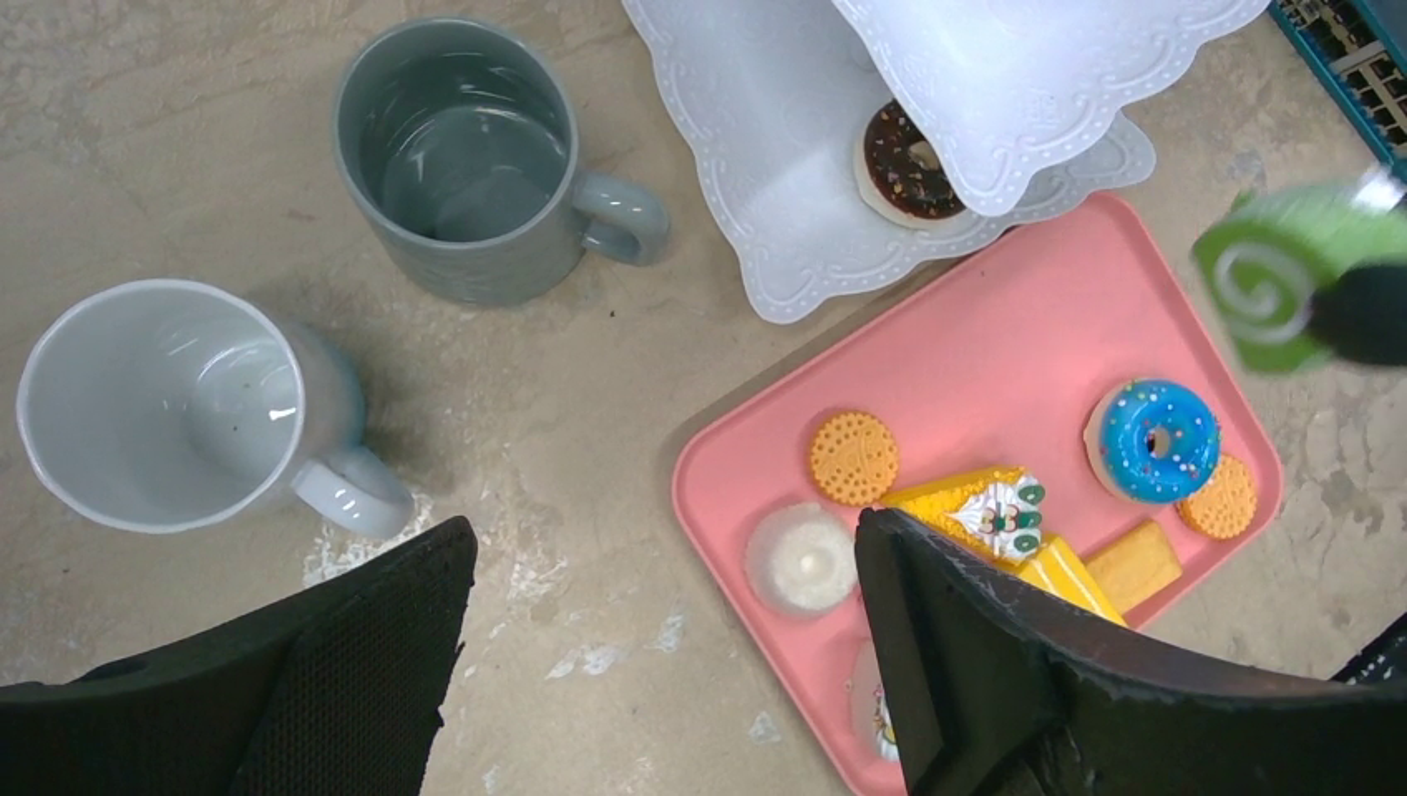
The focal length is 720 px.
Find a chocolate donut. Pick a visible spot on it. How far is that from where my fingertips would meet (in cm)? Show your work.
Where the fingertips would meet: at (676, 525), depth ~ 14.8 cm
Chocolate donut: at (906, 189), depth ~ 34.9 cm
Ahead = object depth - fingertip depth = 34.9 - 14.8 = 20.1 cm
Right of the fingertips ~ 10.2 cm
Down from the fingertips ~ -13.1 cm
Total distance = sqrt(ahead**2 + right**2 + down**2) = sqrt(20.1**2 + 10.2**2 + (-13.1)**2) = 26.1 cm
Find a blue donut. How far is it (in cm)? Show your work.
Location: (1160, 431)
Edges: (1158, 380), (1158, 503)
Apparent span = 503 - 380 = 123 px
Real span ~ 6.5 cm
Distance = focal length * real span / apparent span = 720 * 6.5 / 123 = 38.0 cm
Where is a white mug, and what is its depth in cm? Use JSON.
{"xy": [193, 410], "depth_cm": 31.2}
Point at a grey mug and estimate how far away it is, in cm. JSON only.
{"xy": [457, 140], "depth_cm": 33.4}
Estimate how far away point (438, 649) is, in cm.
12.4
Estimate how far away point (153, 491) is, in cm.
26.0
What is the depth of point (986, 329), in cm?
38.6
